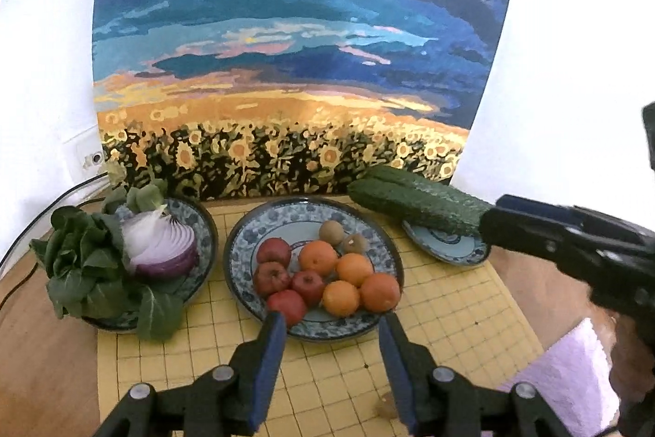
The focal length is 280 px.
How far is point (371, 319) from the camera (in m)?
0.243
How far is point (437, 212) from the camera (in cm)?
31.8
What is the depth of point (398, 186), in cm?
32.1
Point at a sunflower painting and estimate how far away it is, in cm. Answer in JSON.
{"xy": [258, 63], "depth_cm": 23.6}
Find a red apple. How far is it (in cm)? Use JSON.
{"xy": [271, 278], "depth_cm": 22.6}
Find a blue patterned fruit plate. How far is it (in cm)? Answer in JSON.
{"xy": [466, 251], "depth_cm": 34.8}
